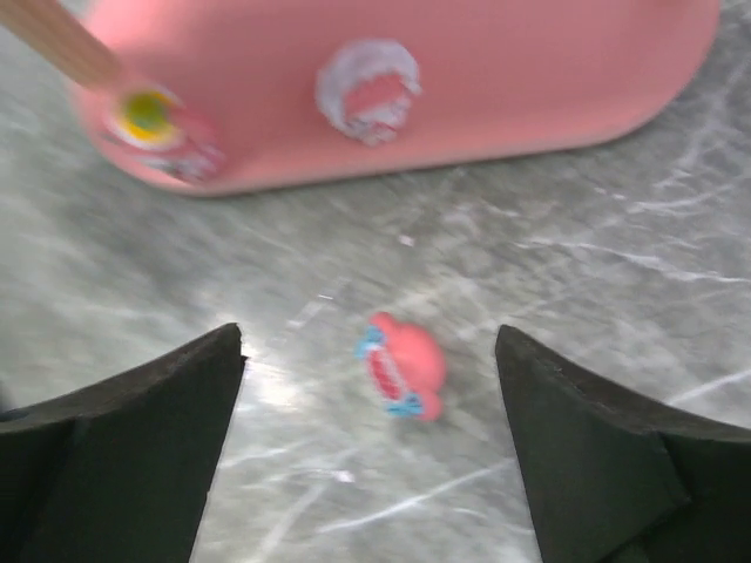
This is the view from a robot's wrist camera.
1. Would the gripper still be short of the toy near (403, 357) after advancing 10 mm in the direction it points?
Yes.
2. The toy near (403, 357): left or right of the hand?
Right.
